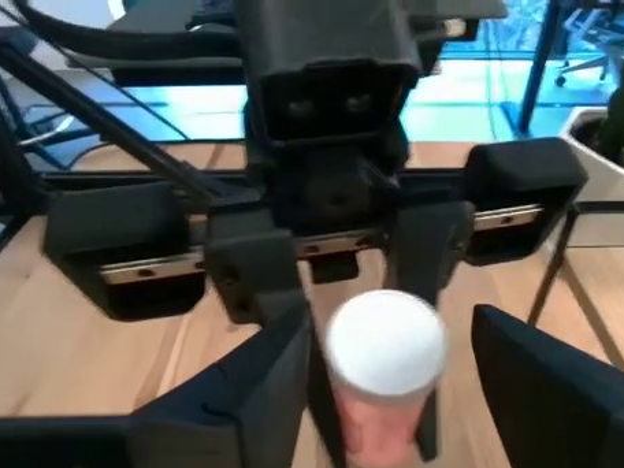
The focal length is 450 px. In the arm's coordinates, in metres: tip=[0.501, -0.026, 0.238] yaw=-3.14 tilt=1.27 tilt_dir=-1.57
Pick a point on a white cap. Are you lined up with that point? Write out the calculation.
White cap: pixel (382, 342)
Spot straight below the gripper: (399, 321)
Offset right in the picture ≈ -0.005 m
Offset up in the picture ≈ -0.011 m
Picture right, in the arm's axes = (cos(yaw), sin(yaw)) = (cos(-3.14), sin(-3.14)) = (-1.000, -0.002)
Picture up, in the arm's axes = (-sin(yaw), cos(yaw)) = (0.002, -1.000)
Move = offset right · picture right + offset up · picture up = -0.005 · (-1.000, -0.002) + (-0.011) · (0.002, -1.000) = (0.005, 0.011) m
New position = tip + move = (0.501, -0.026) + (0.005, 0.011) = (0.506, -0.015) m
Length of the move = √(0.005² + 0.011²) = 0.012 m
Lined up (within 0.02 m)? 0.012 < 0.02, so yes
